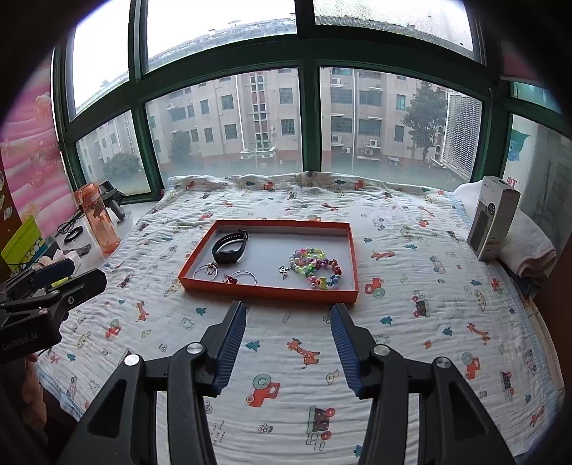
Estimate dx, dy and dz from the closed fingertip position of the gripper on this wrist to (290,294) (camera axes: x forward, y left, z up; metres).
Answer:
(0.197, -0.003, -0.035)

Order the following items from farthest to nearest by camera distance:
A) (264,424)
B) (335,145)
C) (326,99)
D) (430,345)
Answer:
1. (335,145)
2. (326,99)
3. (430,345)
4. (264,424)

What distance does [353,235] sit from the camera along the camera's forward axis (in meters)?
0.464

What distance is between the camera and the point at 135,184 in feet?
2.551

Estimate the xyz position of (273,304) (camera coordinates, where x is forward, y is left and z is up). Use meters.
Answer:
(0.334, 0.021, -0.089)

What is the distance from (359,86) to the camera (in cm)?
48.0

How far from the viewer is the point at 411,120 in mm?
511

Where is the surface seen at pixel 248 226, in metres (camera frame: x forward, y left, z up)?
(0.490, 0.087, 0.047)

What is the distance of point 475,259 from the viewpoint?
1.187 ft

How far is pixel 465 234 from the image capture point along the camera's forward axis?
43.1 centimetres

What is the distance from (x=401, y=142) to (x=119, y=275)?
0.860 meters

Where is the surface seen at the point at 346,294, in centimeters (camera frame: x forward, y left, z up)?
(30.9, -8.7, -6.8)

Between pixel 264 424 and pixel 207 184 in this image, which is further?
pixel 207 184

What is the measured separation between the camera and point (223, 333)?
86 millimetres

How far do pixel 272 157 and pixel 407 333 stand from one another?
61.3 cm

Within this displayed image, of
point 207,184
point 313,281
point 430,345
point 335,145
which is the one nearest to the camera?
point 430,345

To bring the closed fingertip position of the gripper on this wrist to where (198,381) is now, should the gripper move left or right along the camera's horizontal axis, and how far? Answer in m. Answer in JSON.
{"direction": "left", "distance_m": 0.032}

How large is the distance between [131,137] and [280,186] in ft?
2.159

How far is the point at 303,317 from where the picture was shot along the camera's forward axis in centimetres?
31.1

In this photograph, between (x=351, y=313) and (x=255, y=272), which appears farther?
(x=255, y=272)

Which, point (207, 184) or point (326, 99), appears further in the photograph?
point (207, 184)

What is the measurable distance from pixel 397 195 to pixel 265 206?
39.2cm

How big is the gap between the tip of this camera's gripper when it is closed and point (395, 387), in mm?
83

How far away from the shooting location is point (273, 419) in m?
0.193

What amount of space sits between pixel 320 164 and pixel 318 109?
17.3cm

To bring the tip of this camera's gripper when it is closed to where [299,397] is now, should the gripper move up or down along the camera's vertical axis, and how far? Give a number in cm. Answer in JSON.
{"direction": "down", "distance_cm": 13.9}

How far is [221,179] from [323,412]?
2.297ft
